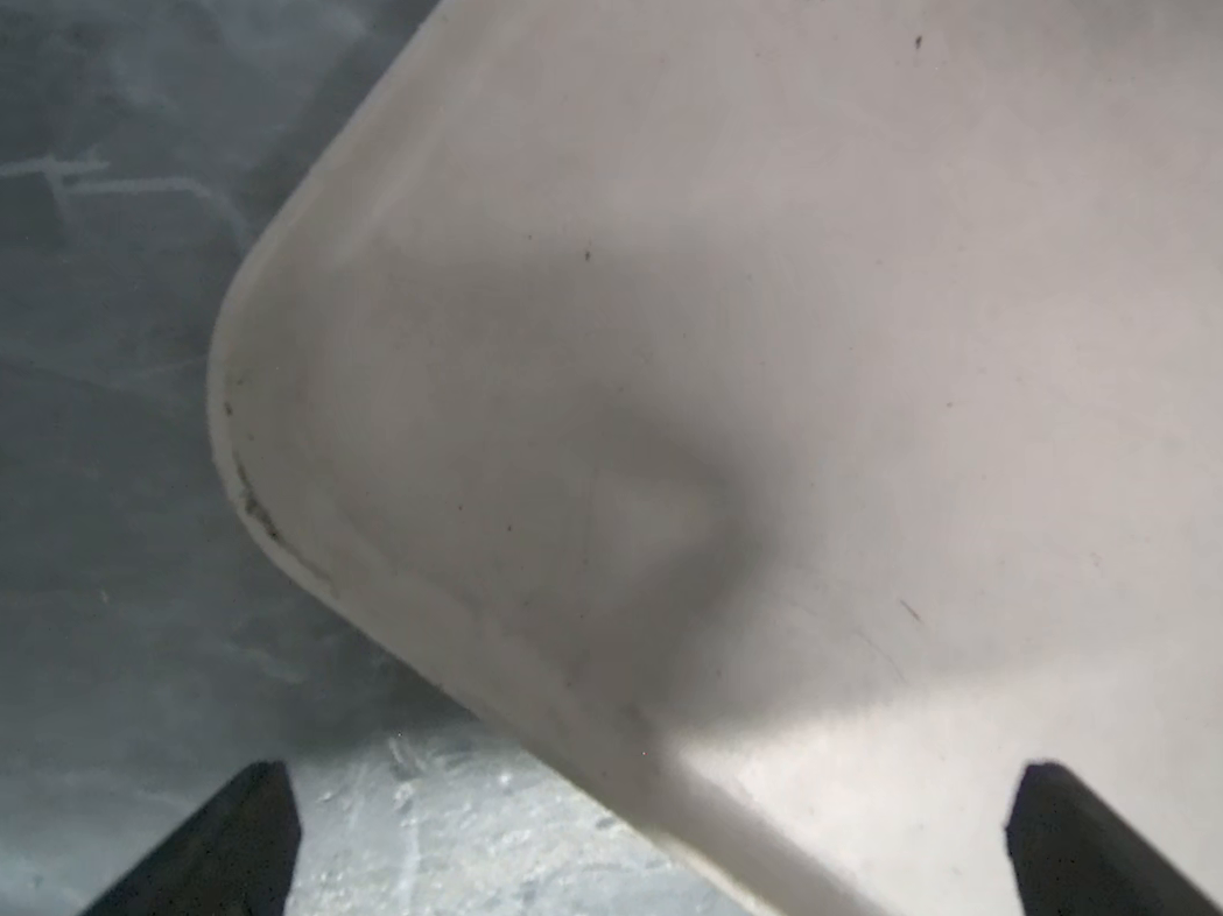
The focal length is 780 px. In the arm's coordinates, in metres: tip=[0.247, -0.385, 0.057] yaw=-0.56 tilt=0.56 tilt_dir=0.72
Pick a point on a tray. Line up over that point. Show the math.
Tray: at (1102, 288)
Going straight down, the gripper lands at: (614, 702)
Gap right in the image ≈ 0.091 m
Gap up in the image ≈ 0.068 m
Image right, in the arm's axes = (cos(yaw), sin(yaw)) = (cos(-0.56), sin(-0.56)) = (0.847, -0.531)
Image up, in the arm's axes = (-sin(yaw), cos(yaw)) = (0.531, 0.847)
Move = gap right × image right + gap up × image up = 0.091 × (0.847, -0.531) + 0.068 × (0.531, 0.847) = (0.113, 0.009) m
Target = tip + move = (0.247, -0.385) + (0.113, 0.009) = (0.360, -0.376) m
Distance to move = √(0.113² + 0.009²) = 0.113 m
Lined up to begin with (within 0.02 m)? 0.113 ≥ 0.02, so no
